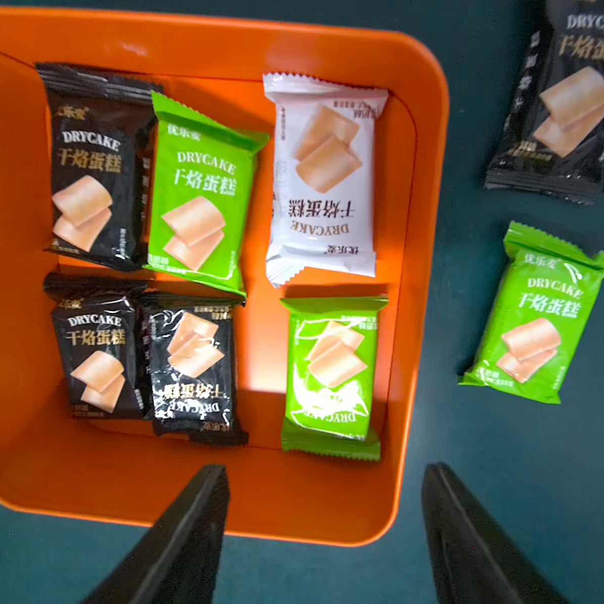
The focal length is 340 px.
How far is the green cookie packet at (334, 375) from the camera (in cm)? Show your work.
True size: about 8.2 cm
Edges: (334, 298), (334, 455)
Size in the image = 455 - 298 = 157 px
Depth = focal length * true size / size in the image = 340 * 8.2 / 157 = 17.8 cm
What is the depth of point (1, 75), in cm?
14.2
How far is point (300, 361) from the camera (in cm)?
17.6
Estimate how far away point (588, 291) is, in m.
0.16
